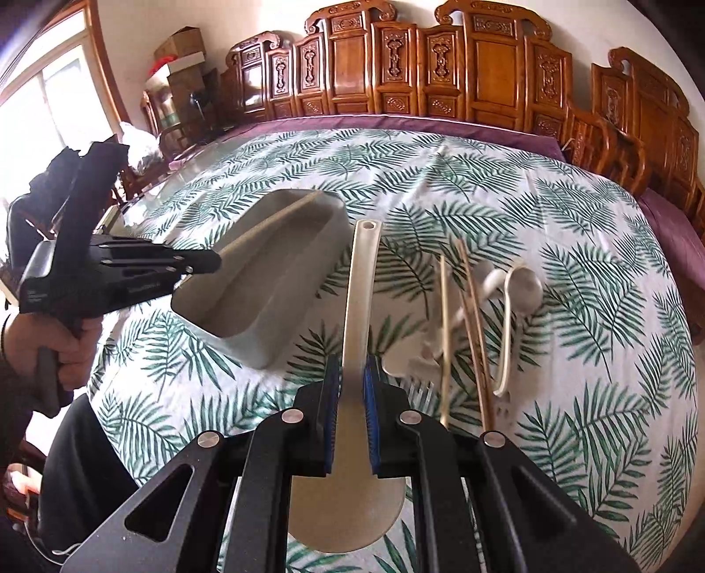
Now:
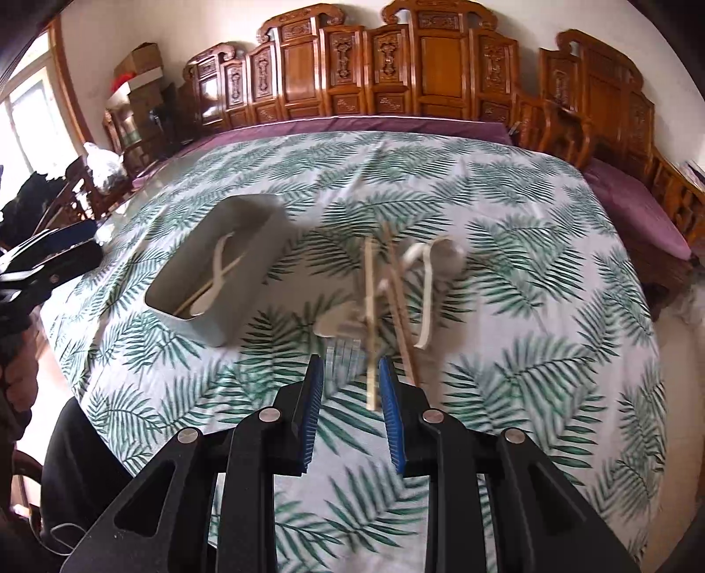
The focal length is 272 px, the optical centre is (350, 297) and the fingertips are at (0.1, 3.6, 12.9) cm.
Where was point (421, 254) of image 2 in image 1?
[501, 282]
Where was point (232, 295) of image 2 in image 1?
[278, 307]
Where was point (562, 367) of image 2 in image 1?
[622, 420]
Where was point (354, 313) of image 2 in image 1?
[427, 347]
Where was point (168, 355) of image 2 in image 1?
[196, 367]
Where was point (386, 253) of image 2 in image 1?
[460, 276]
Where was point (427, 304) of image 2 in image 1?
[507, 342]
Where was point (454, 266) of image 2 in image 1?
[533, 300]
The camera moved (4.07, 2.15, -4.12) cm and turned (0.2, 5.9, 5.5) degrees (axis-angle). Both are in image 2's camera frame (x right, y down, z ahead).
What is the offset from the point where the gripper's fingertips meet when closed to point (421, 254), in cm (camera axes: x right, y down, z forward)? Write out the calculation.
Same point in image 1: (501, 282)
Lens distortion: too large to triangulate
Depth by eye ≈ 28.9 cm
Right of the camera ≈ 7.8 cm
Down from the camera ≈ -4.8 cm
From the fingertips = (right, down, depth) - fingertips = (7.8, -4.8, 28.9) - (0.1, 3.6, 12.9) = (7.7, -8.4, 16.0) cm
Is that point where the fingertips would close? no
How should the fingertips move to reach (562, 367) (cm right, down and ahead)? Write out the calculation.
Same point in image 1: (622, 420)
Lens distortion: too large to triangulate
Depth by eye ≈ 20.0 cm
Right of the camera ≈ 20.8 cm
Down from the camera ≈ 6.9 cm
From the fingertips = (right, down, depth) - fingertips = (20.8, 6.9, 20.0) - (0.1, 3.6, 12.9) = (20.7, 3.3, 7.1) cm
Is that point where the fingertips would close? no
